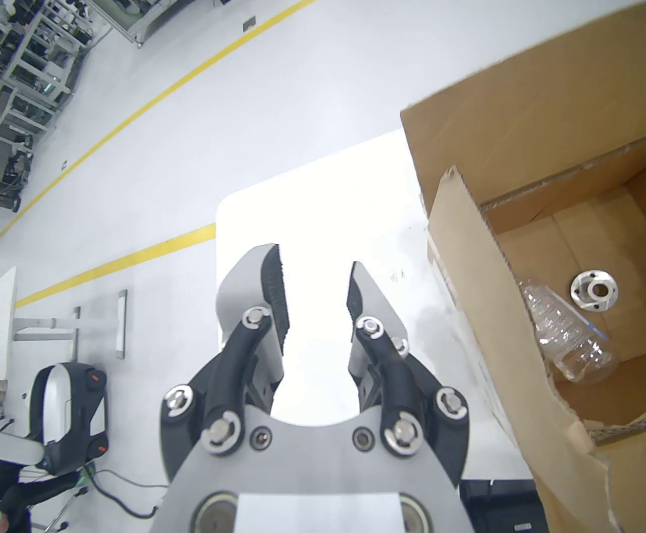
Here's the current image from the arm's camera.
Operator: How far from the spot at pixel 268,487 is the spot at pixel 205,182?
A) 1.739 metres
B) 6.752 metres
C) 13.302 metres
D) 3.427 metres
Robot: A)
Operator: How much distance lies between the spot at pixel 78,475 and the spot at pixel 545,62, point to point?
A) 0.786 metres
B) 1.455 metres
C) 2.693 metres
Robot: C)
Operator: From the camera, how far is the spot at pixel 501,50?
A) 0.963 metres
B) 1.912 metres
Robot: A)
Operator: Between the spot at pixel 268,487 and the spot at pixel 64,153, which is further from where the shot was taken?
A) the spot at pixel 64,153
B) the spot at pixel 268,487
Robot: A)
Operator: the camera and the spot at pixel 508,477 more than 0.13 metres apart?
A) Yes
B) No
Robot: A)
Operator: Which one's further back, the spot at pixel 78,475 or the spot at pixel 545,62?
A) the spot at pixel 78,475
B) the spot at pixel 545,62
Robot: A)
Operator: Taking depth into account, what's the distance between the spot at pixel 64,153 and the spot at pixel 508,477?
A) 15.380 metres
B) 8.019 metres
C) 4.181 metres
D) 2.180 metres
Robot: C)
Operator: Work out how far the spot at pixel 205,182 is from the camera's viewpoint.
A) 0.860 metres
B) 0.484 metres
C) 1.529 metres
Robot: C)
